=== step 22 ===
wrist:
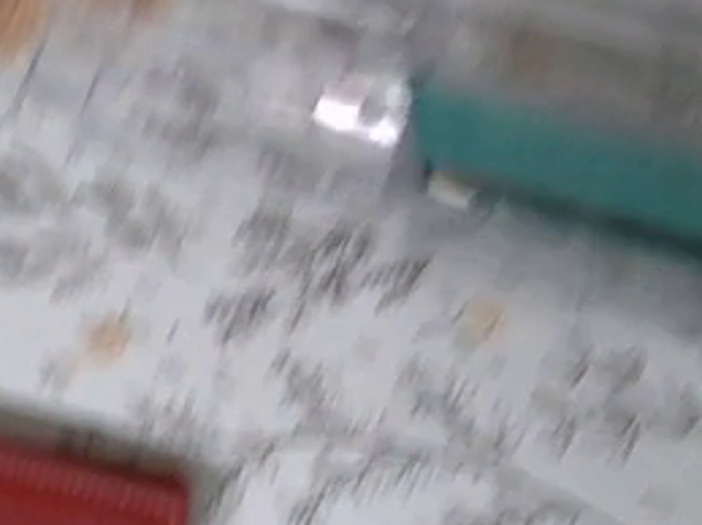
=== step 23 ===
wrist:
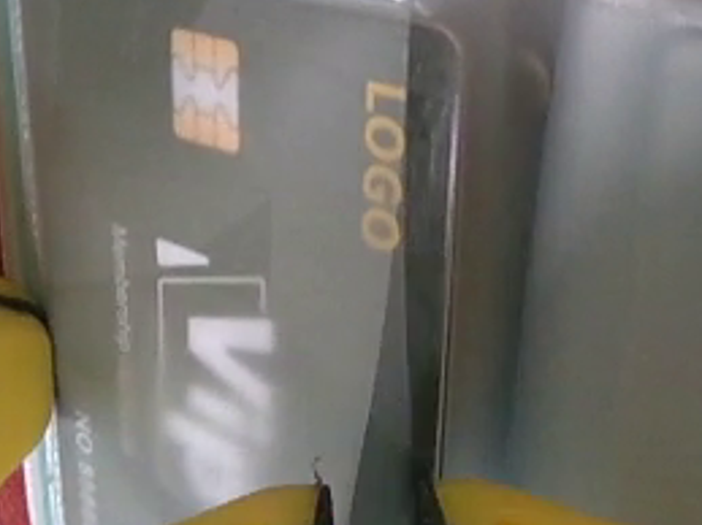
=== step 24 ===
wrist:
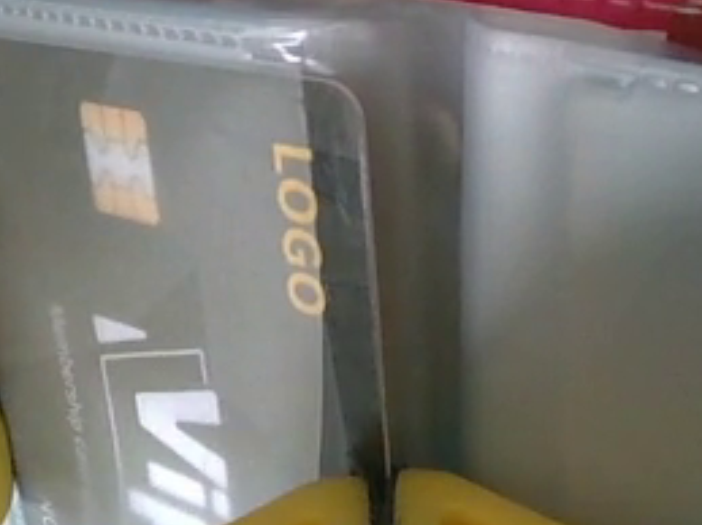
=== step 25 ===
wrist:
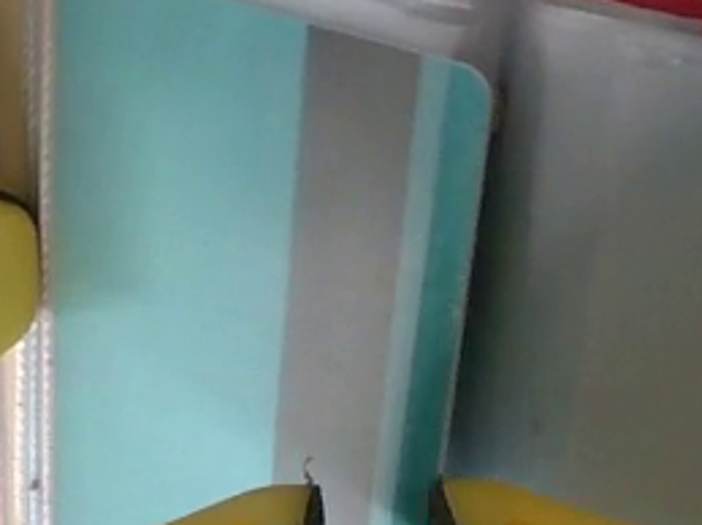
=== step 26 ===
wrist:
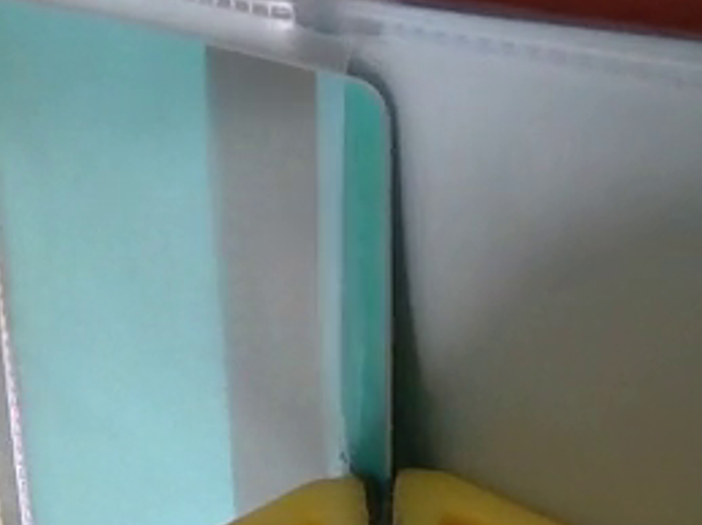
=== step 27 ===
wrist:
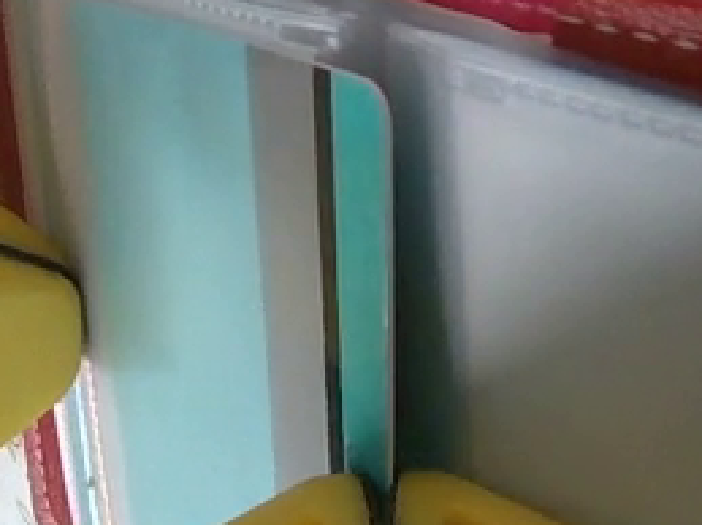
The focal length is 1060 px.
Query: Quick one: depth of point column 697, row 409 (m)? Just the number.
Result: 0.072
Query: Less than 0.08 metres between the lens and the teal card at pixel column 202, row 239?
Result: no
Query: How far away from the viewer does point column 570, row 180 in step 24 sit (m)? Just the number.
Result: 0.079
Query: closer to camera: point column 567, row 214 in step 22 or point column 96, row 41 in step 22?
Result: point column 567, row 214 in step 22
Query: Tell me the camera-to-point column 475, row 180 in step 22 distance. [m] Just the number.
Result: 0.253
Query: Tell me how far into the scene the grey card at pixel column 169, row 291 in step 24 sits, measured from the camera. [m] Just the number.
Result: 0.105
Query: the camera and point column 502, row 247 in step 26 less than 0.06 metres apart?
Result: no
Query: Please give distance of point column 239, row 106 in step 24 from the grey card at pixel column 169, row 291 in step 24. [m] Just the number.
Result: 0.023
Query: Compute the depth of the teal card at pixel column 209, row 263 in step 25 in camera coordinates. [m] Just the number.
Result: 0.114
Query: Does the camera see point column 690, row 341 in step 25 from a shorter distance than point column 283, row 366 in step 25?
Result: yes
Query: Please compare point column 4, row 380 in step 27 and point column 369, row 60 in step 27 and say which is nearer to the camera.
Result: point column 369, row 60 in step 27
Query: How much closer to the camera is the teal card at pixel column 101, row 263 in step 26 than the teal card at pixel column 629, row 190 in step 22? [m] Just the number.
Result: 0.117
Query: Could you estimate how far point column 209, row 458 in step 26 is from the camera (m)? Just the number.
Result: 0.110
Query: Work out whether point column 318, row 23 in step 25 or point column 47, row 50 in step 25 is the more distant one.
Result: point column 47, row 50 in step 25
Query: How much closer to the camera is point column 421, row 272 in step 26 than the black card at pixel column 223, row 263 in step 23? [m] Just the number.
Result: 0.031
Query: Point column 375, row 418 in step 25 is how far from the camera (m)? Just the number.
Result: 0.105
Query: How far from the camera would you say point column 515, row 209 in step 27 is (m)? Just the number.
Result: 0.078
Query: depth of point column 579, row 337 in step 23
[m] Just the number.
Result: 0.102
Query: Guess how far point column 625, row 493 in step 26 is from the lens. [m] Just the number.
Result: 0.080
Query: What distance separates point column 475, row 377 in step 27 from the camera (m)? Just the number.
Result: 0.087
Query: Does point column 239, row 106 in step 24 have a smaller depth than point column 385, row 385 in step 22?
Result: yes
